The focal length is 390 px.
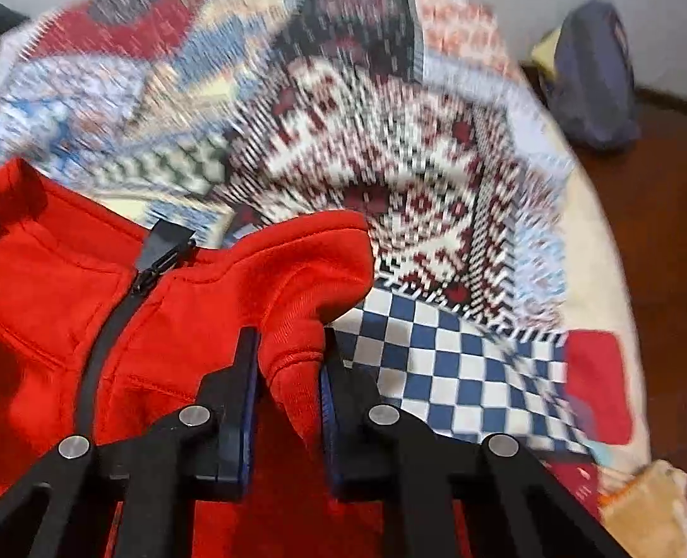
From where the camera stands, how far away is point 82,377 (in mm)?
117

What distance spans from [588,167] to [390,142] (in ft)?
3.15

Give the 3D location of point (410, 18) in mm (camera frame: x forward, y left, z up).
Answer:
(336, -82, 267)

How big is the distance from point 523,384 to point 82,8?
2.223 ft

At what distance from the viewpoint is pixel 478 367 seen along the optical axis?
20.7cm

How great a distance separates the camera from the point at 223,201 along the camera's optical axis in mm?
247

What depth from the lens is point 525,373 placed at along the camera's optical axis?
0.739 ft

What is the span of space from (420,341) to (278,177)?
15.9cm

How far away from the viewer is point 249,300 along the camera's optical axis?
124 millimetres

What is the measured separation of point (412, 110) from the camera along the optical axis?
297mm

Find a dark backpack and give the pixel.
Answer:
[597, 74]

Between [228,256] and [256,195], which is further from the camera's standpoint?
[256,195]

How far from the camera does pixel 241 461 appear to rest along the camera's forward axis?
6.8 cm

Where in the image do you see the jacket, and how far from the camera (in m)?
(53, 333), 0.126 m

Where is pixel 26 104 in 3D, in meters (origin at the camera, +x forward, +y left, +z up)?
(0.323, 0.385, 0.213)

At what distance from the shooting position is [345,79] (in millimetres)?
292

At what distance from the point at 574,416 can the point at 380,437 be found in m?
0.21

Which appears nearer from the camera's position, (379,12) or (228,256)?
(228,256)
